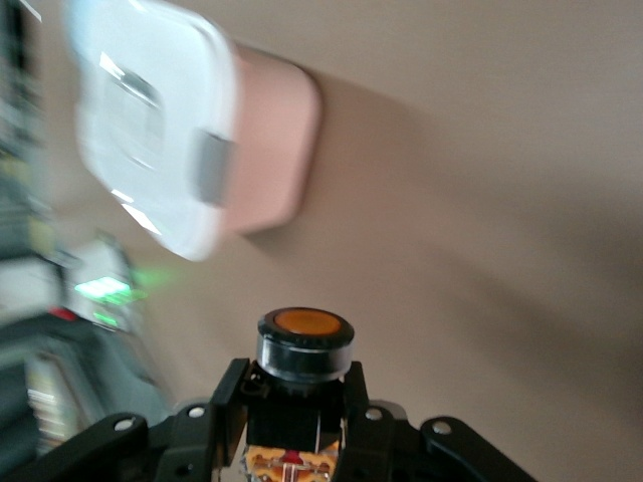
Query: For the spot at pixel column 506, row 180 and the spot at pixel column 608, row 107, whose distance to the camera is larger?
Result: The spot at pixel column 506, row 180.
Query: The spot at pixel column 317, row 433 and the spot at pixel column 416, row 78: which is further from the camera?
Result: The farther one is the spot at pixel column 416, row 78.
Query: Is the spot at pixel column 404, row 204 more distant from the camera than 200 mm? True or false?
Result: True
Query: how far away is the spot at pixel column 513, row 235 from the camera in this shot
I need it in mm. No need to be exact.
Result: Its depth is about 323 mm.
